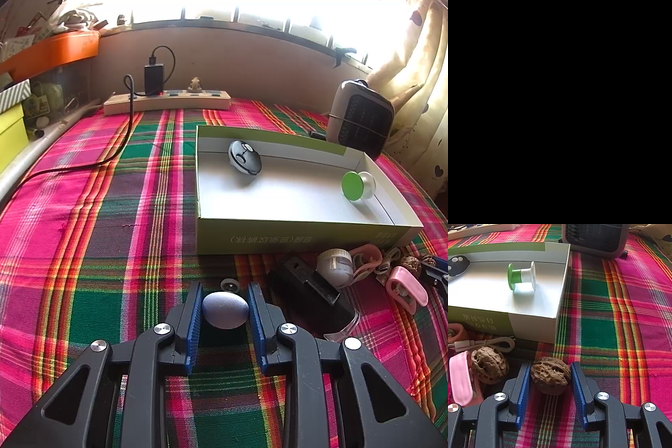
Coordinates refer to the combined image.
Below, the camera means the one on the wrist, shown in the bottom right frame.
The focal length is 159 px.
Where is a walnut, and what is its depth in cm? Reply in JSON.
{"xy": [550, 374], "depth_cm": 10.1}
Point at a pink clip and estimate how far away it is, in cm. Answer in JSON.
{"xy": [460, 377], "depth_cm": 9.8}
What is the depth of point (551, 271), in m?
0.213
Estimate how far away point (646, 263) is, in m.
0.256
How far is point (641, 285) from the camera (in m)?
0.204
